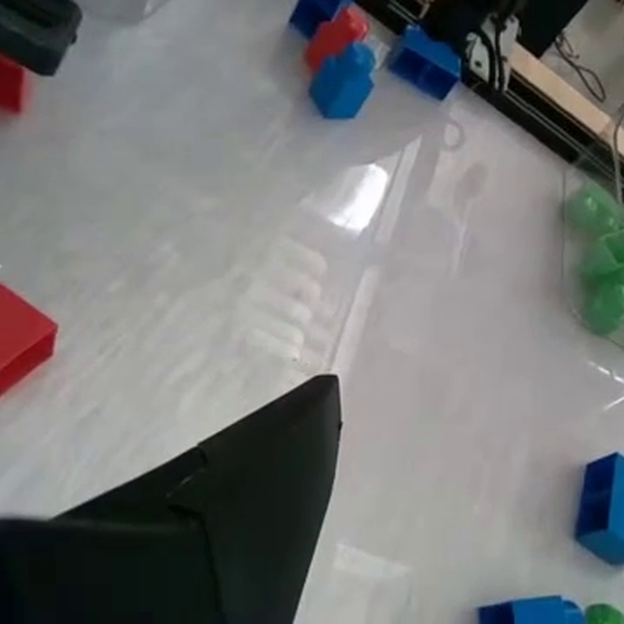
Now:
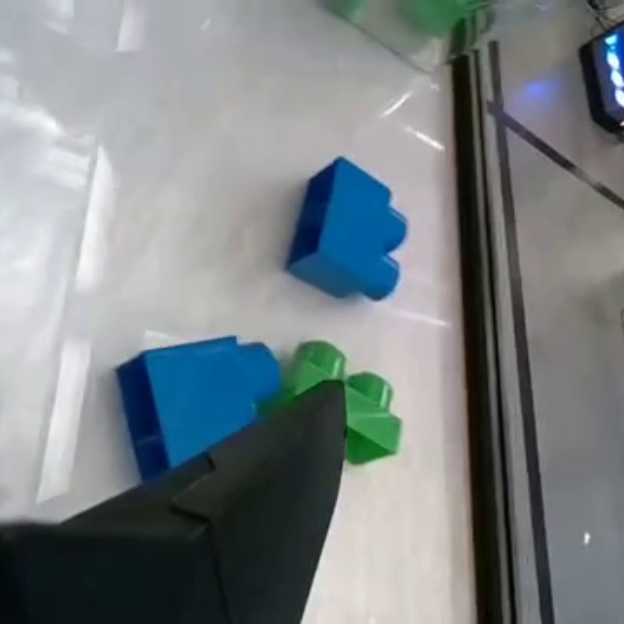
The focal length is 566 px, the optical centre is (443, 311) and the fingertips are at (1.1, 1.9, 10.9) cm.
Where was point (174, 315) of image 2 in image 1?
[510, 566]
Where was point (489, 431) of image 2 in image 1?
out of view
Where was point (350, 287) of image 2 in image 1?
[623, 558]
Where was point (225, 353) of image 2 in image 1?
[557, 608]
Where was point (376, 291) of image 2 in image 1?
out of view
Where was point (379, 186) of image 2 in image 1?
out of view
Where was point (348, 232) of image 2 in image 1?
out of view
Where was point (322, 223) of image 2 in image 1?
[608, 506]
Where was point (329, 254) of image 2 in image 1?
[614, 532]
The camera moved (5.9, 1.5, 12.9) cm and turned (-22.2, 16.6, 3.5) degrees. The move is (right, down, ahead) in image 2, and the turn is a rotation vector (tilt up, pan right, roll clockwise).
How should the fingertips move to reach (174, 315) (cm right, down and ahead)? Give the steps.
Same point in image 1: (510, 566)
Lens distortion: small
With the camera's turn undone = (510, 566) rotated by (22.2, -16.6, -3.5) degrees = (352, 332)
Parallax in x = 352 - 174 = 178 px
Pixels from centre = 352 - 443 = -91 px
Depth = (focal length * move right - pixels from centre * move ahead) / parallax = (566 * 5.9 - (-91) * 12.9) / 178 = (3339.4 - (-1173.9)) / 178 = 4513.3 / 178 = 25.4 cm
Right of the camera = (x - centre x) * depth / focal length = (174 - 443) * 25.4 / 566 = -12.1 cm
Down from the camera = (y - centre y) * depth / focal length = (315 - 311) * 25.4 / 566 = 0.2 cm
From the fingertips = (right, down, depth) - fingertips = (-12.1, 0.2, 25.4) - (1.1, 1.9, 10.9) = (-13.2, -1.7, 14.5) cm
Would closing now pinch that exact spot? no
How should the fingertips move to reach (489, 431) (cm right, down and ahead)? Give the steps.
Same point in image 1: out of view, so can't triangulate
Depth by eye ~ 36.5 cm
Right of the camera = (x - centre x) * depth / focal length = (489 - 443) * 36.5 / 566 = 3.0 cm
Down from the camera = (y - centre y) * depth / focal length = (431 - 311) * 36.5 / 566 = 7.7 cm
From the fingertips = (right, down, depth) - fingertips = (3.0, 7.7, 36.5) - (1.1, 1.9, 10.9) = (1.9, 5.8, 25.6) cm
Would closing now pinch that exact spot? no
